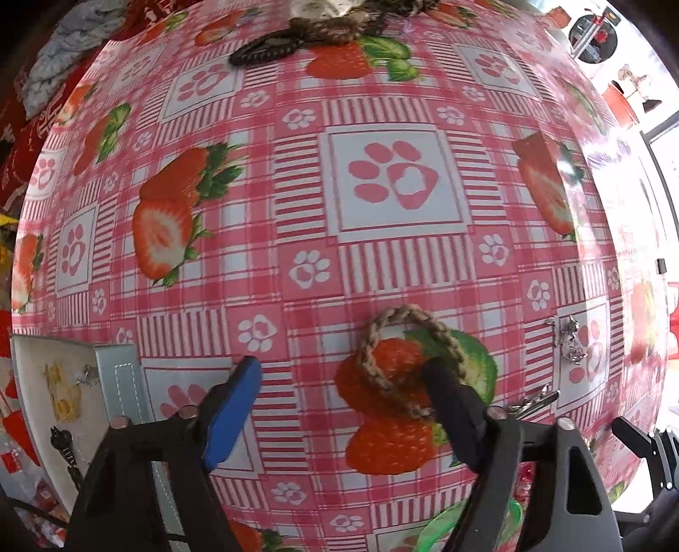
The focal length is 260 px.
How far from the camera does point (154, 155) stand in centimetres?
13.0

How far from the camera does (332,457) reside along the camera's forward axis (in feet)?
0.372

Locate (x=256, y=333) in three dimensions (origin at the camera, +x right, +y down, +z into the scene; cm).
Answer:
(-4.1, 2.1, 11.9)

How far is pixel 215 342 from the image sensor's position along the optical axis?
0.390 ft

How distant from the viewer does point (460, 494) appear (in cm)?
10.9

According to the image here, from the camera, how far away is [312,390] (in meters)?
0.117

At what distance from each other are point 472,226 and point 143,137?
239 mm

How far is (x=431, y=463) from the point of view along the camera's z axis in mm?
112

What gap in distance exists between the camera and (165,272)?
0.123m

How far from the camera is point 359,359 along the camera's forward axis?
0.383 feet

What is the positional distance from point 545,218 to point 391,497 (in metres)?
0.191

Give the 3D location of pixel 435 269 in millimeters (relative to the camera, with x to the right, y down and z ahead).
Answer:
(45, -10, 121)

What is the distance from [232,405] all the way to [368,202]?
0.358 feet

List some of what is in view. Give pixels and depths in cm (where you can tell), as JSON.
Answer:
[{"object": "tan braided ring", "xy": [396, 353]}, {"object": "white tray", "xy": [40, 360]}, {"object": "glossy pink-checked tablecloth", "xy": [297, 263], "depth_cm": 12.2}]

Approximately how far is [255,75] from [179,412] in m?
0.209
